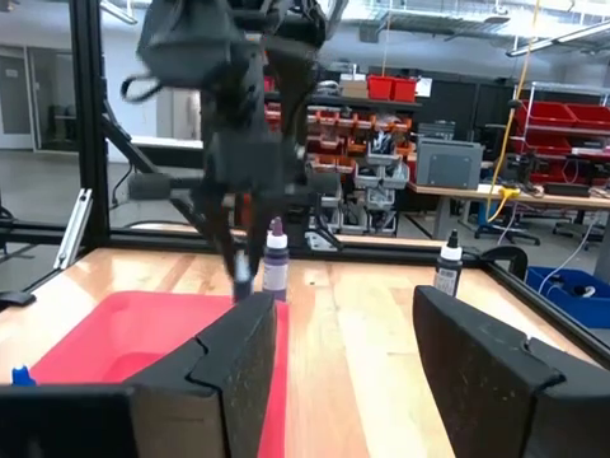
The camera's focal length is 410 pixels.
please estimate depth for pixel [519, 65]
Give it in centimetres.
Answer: About 428 centimetres
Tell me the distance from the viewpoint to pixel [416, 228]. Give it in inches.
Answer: About 112 inches
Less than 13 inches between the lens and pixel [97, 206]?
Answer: No
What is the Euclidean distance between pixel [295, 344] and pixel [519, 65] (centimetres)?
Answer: About 478 centimetres
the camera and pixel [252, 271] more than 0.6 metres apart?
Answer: No
